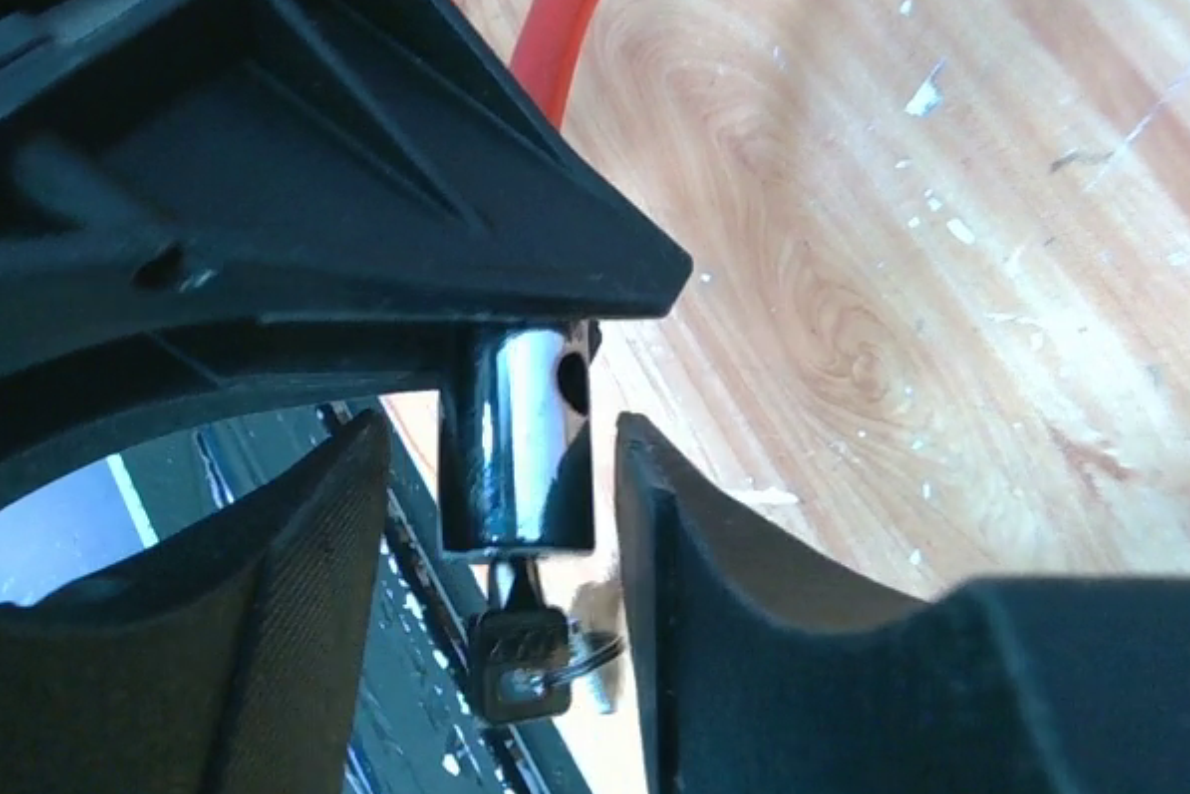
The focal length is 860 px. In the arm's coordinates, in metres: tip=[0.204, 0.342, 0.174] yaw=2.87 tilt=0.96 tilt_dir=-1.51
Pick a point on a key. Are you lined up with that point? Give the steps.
Key: pixel (519, 661)
Where the gripper would land, going straight down: (504, 432)
Gap right in the picture ≈ 0.014 m
Gap up in the picture ≈ -0.030 m
Picture right, in the arm's axes = (cos(yaw), sin(yaw)) = (cos(2.87), sin(2.87)) = (-0.963, 0.268)
Picture up, in the arm's axes = (-sin(yaw), cos(yaw)) = (-0.268, -0.963)
Move = gap right × picture right + gap up × picture up = 0.014 × (-0.963, 0.268) + (-0.030) × (-0.268, -0.963) = (-0.005, 0.033) m
Goal = tip + move = (0.204, 0.342) + (-0.005, 0.033) = (0.199, 0.375) m
Distance to move = √((-0.005)² + 0.033²) = 0.033 m
Lined up (within 0.02 m)? 0.033 ≥ 0.02, so no
